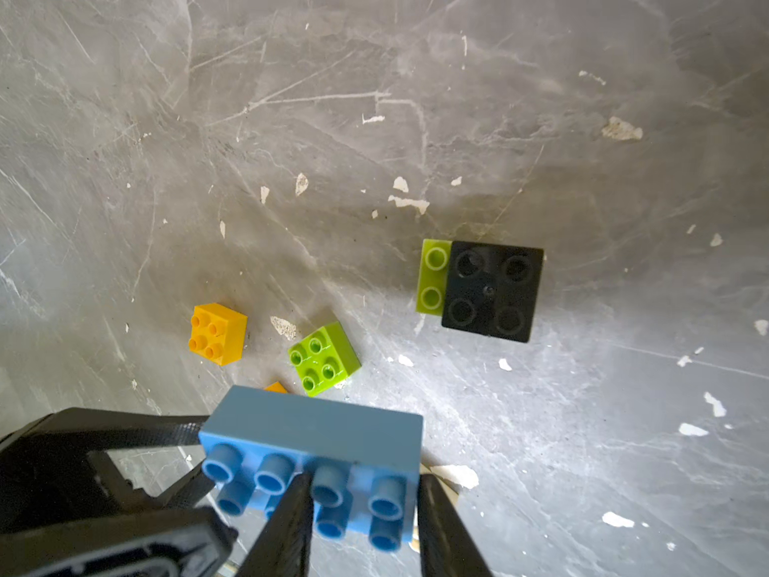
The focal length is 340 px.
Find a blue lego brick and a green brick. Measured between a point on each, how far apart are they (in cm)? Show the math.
Blue lego brick: pixel (269, 436), depth ≈ 9.6 cm
Green brick: pixel (322, 357), depth ≈ 19.9 cm
Gap across the image ≈ 0.7 cm
Depth gap = 19.9 - 9.6 = 10.3 cm
Total distance = √(gap across the image² + depth gap²) = √(0.7² + 10.3²) = 10.3 cm
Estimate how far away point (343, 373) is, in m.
0.196
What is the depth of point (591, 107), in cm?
15.4
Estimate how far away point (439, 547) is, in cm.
6.9
